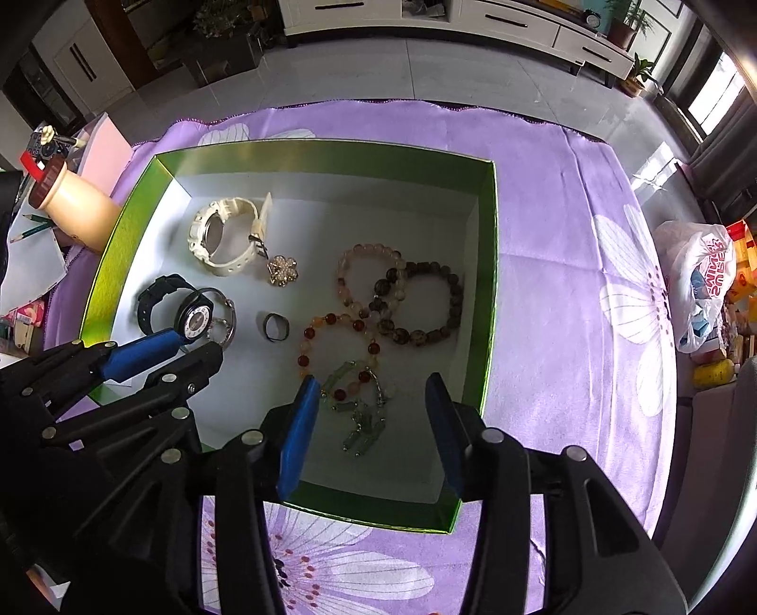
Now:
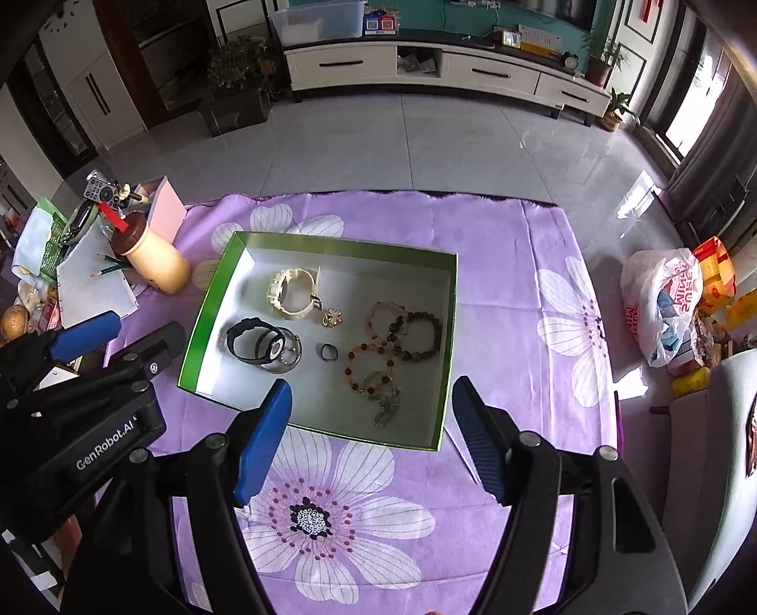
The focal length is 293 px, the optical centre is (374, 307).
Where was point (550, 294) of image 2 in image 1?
[612, 251]
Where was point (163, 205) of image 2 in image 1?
[101, 146]
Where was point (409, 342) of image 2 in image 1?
[406, 312]
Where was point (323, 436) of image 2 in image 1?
hidden
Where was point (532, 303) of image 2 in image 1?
[591, 261]
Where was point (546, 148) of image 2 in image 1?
[566, 101]
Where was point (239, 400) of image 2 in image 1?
hidden
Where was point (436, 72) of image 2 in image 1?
[446, 16]
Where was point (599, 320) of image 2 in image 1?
[665, 295]
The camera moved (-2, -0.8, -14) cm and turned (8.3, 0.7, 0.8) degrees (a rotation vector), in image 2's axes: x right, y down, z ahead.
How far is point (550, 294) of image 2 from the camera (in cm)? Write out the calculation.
Same point in image 1: (612, 251)
Lens distortion: too large to triangulate
Depth by eye ≈ 36.0 cm
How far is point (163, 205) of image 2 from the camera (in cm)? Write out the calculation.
Same point in image 1: (101, 146)
Lens distortion: too large to triangulate
Depth by eye ≈ 37.7 cm
